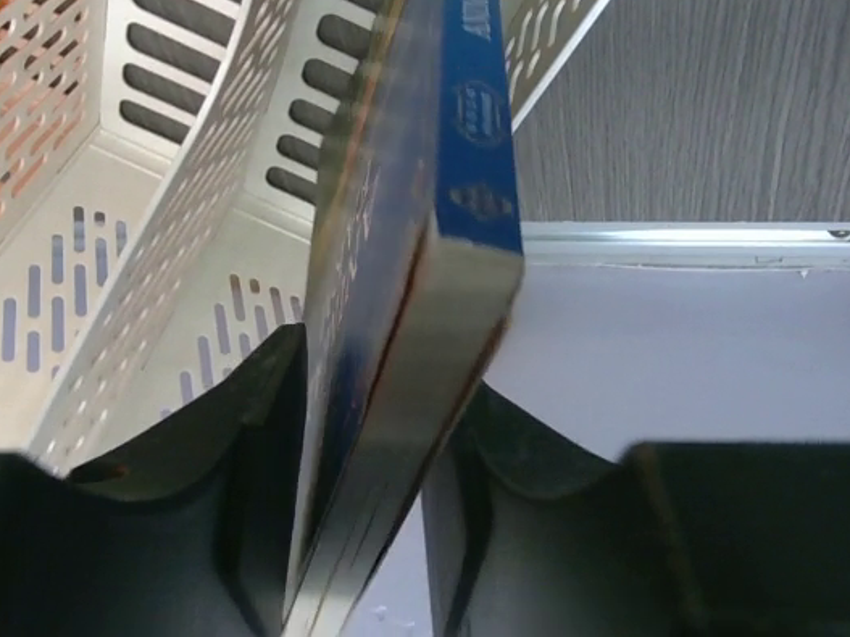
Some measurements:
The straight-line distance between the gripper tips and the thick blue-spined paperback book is 83 millimeters.
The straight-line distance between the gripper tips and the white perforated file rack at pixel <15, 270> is 209 millimeters.
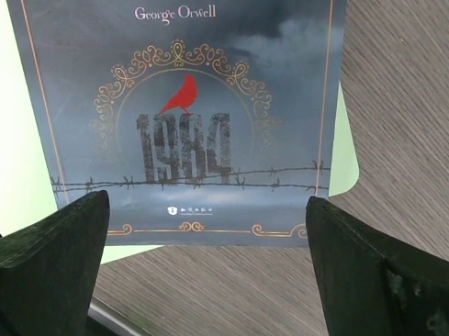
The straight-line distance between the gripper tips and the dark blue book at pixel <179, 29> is 78 millimeters.
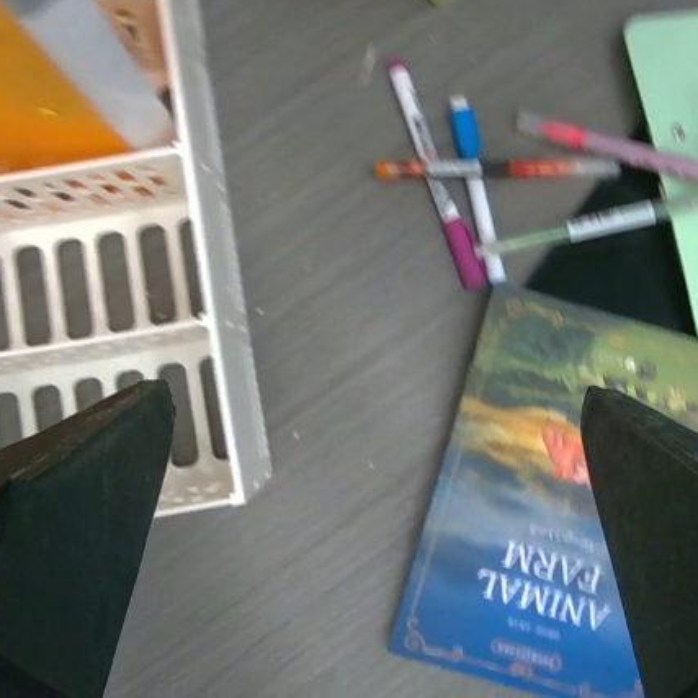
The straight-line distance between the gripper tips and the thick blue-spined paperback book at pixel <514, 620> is 286 millimeters.
